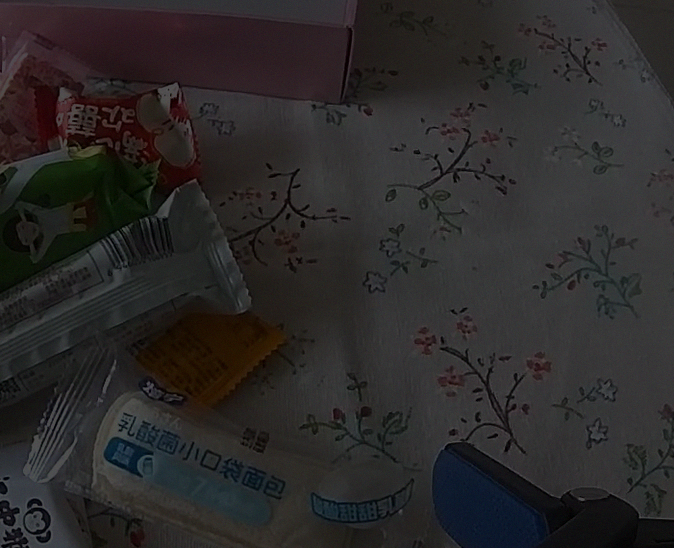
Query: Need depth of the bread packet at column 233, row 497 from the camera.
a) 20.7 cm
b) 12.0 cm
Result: a) 20.7 cm
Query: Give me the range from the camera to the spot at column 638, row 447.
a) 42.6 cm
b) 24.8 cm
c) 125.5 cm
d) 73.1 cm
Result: b) 24.8 cm
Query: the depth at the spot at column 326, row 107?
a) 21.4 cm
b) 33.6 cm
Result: b) 33.6 cm
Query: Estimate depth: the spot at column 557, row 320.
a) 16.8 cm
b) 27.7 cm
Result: b) 27.7 cm
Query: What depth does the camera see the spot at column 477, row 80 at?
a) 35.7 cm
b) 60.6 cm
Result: a) 35.7 cm
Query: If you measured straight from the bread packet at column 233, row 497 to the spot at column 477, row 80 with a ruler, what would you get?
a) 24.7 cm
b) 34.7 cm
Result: a) 24.7 cm
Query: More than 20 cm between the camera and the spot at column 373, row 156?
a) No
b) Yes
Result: b) Yes
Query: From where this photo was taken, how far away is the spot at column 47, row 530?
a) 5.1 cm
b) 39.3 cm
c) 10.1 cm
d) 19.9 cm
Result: d) 19.9 cm
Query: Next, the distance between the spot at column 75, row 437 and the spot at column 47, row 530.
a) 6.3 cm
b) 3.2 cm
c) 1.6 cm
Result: b) 3.2 cm
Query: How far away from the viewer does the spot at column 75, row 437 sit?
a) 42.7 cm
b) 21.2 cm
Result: b) 21.2 cm
